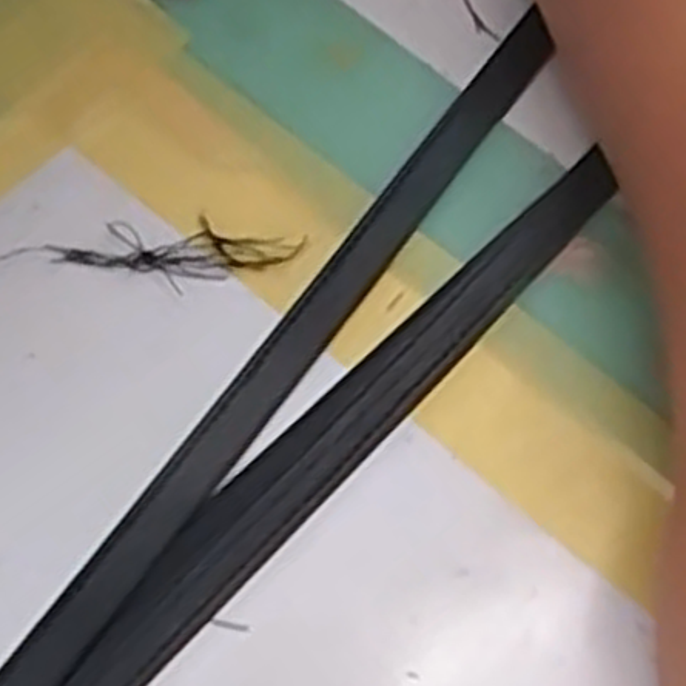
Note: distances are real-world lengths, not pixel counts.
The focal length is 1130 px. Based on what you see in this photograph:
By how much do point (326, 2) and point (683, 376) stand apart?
0.147 m

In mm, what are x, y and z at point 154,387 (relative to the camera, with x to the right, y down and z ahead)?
(-46, 11, 278)

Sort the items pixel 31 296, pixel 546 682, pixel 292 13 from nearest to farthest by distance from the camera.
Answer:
pixel 546 682 → pixel 31 296 → pixel 292 13

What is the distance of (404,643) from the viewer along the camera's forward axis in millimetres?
254

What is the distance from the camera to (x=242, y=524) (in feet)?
0.838

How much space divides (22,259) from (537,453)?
0.136 meters

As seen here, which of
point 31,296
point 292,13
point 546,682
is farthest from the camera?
point 292,13

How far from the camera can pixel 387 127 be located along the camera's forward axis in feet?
0.988

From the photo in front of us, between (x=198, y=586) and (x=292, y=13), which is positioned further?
(x=292, y=13)

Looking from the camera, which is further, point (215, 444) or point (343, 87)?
point (343, 87)

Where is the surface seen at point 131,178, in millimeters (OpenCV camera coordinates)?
(-55, -43, 297)

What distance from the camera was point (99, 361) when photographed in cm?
27.9

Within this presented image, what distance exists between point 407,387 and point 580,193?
0.219 feet

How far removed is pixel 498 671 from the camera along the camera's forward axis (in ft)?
0.823

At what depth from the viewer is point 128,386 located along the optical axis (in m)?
0.278

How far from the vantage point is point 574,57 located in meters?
0.289

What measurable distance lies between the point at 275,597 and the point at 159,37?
155mm

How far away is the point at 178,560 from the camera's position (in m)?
0.254

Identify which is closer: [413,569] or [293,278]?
[413,569]

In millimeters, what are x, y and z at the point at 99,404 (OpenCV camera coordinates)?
(-59, 15, 275)

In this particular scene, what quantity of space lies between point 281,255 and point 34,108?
8.0 cm

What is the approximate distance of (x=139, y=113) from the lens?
30.4 cm
